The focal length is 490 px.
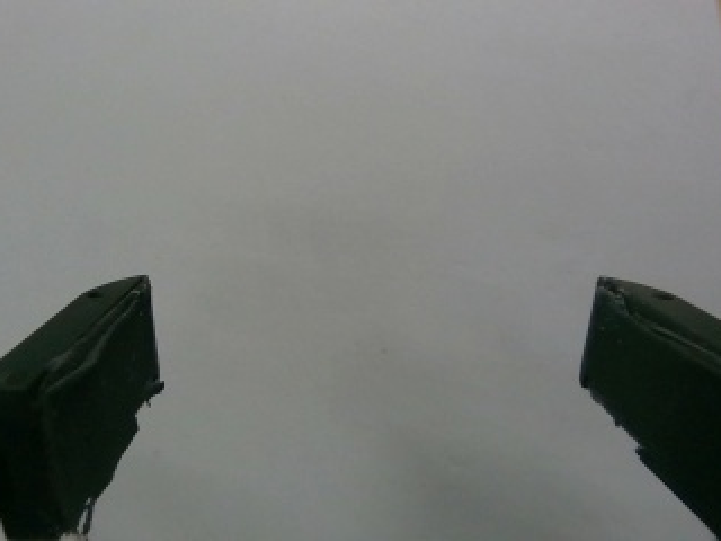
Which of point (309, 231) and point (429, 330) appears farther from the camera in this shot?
point (309, 231)

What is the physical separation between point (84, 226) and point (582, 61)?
0.259 meters

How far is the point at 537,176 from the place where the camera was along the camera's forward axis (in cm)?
21.8

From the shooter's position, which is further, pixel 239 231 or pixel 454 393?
pixel 239 231

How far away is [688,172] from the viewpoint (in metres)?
0.220

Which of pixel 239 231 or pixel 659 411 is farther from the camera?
pixel 239 231

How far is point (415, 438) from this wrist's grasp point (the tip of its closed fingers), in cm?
6.3

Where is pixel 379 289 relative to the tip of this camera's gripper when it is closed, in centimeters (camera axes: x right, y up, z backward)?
(0.6, -0.1, -7.0)

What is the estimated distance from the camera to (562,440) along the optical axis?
15.4 centimetres

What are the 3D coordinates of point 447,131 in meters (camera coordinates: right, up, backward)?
(0.040, 0.065, -0.233)

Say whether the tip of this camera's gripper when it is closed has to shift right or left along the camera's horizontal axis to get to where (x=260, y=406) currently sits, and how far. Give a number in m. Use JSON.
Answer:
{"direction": "left", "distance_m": 0.033}

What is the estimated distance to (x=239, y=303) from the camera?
177mm

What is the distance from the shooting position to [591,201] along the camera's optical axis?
210 mm

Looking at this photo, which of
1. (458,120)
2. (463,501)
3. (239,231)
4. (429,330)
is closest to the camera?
(463,501)

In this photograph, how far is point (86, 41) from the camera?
0.916ft

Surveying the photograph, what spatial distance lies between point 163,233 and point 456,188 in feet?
0.407

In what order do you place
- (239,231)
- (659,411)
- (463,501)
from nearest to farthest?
(659,411) → (463,501) → (239,231)

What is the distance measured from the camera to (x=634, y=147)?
229 millimetres

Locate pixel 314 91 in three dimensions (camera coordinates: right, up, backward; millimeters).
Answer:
(-24, 92, -251)

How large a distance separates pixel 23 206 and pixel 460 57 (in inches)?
8.99

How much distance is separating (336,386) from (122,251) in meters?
0.102

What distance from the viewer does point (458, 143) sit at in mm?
229

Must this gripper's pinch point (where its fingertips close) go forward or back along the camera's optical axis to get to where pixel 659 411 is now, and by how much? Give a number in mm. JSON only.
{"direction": "back", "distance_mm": 34}

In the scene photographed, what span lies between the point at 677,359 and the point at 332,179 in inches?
6.33

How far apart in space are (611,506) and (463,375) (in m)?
0.054

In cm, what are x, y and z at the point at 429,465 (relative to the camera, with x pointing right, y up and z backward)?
(2.0, -5.8, -14.8)

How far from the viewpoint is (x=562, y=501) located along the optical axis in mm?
144
